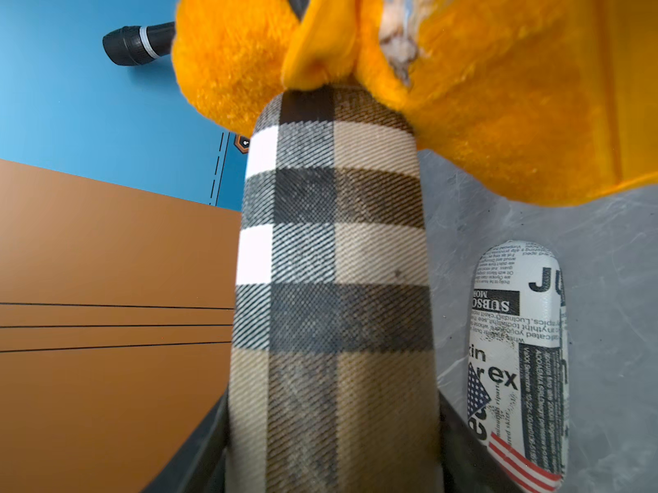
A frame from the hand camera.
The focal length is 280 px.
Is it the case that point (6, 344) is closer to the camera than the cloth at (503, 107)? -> No
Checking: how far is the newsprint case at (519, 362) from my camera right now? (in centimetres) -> 18.5 centimetres
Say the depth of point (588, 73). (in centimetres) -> 5.9 centimetres
